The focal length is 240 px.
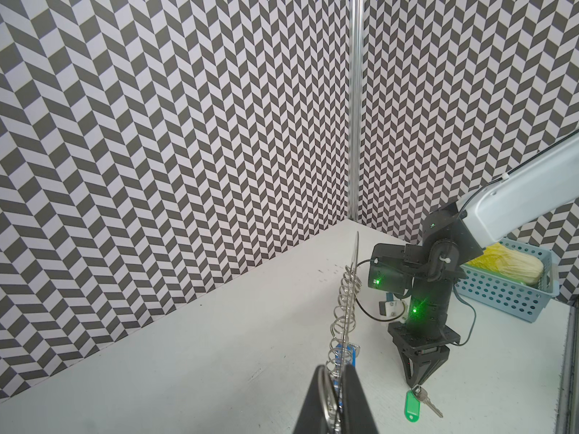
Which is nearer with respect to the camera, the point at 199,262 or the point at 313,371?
the point at 313,371

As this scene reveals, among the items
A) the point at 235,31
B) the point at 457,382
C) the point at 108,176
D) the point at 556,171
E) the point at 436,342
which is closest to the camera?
the point at 556,171

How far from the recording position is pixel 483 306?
0.494m

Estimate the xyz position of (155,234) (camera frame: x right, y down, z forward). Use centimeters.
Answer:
(-26.5, 3.8, 53.7)

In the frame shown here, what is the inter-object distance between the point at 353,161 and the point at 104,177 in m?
0.673

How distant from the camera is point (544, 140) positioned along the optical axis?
47.1 cm

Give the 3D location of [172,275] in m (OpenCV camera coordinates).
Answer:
(-0.254, 0.126, 0.580)

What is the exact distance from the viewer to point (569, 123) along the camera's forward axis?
437 mm

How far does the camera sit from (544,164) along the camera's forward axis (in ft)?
0.677

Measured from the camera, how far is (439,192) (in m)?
0.668

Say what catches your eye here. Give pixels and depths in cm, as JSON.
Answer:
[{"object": "keys", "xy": [411, 408], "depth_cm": 34.7}]

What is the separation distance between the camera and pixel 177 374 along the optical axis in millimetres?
461

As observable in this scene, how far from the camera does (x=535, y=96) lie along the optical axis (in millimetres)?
466

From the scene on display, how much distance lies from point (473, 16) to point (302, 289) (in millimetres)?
703

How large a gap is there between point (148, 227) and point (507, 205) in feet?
1.930

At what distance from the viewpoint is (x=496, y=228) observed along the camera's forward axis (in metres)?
0.243

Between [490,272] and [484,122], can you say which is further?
[484,122]

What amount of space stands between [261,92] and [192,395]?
0.589 meters
